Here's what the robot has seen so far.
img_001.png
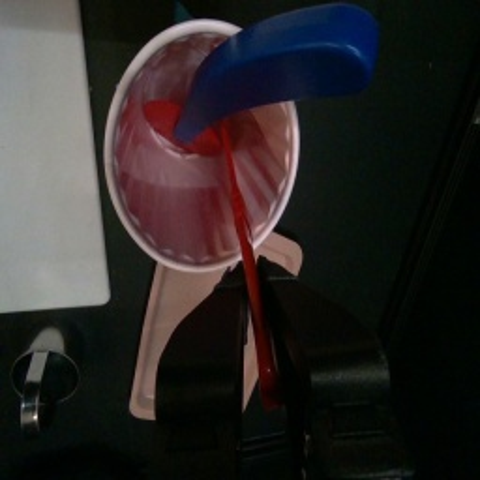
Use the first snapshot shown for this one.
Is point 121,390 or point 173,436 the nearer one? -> point 173,436
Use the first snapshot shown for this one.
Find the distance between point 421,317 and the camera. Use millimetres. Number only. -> 357
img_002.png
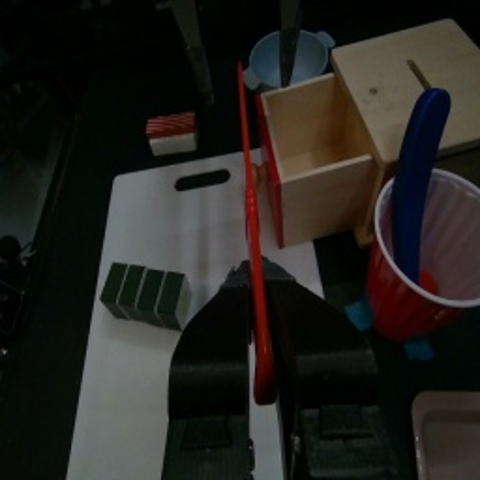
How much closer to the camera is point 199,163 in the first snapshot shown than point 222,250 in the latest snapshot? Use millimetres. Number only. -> 151
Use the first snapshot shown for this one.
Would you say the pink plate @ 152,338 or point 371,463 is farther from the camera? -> pink plate @ 152,338
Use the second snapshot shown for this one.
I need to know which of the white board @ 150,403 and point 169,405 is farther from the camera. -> white board @ 150,403
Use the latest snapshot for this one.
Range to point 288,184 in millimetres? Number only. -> 291
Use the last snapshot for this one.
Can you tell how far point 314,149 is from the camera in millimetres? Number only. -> 415
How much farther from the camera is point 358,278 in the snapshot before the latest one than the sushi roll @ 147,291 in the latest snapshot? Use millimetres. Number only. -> 60
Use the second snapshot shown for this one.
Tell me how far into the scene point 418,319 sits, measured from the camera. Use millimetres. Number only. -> 241
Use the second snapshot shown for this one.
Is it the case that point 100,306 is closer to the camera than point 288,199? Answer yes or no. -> no
